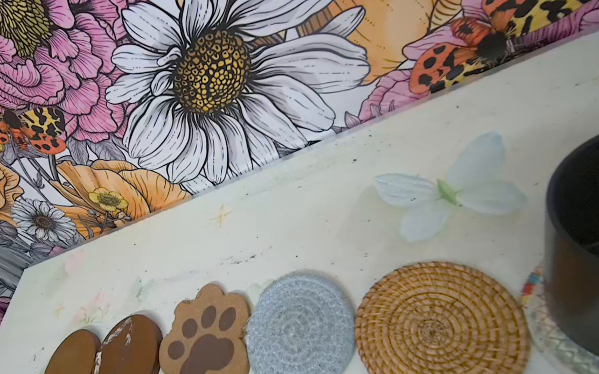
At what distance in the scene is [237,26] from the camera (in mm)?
386

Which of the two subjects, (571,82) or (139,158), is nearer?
(571,82)

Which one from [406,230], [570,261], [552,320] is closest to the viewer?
[570,261]

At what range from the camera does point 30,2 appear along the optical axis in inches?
13.63

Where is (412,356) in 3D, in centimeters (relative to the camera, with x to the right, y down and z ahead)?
(7.8, 11.7, 27.7)

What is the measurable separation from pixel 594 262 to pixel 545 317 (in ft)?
0.332

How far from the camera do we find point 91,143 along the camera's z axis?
473 millimetres

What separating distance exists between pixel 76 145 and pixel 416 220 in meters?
0.444

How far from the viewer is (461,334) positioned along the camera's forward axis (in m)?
0.277

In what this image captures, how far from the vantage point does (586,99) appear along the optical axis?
0.361 m

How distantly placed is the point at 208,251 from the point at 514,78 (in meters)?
0.344

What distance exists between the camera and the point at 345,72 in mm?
436

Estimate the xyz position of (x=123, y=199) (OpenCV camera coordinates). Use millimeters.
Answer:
(-295, 18, 558)

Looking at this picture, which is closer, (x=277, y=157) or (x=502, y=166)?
(x=502, y=166)

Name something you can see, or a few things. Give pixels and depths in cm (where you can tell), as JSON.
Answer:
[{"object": "tan rattan round coaster", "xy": [443, 336], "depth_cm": 28.0}, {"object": "clear lacy round coaster", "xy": [577, 370]}]

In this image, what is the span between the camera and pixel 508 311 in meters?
0.276

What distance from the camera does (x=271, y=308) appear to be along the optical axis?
346 millimetres

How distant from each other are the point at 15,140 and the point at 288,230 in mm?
416
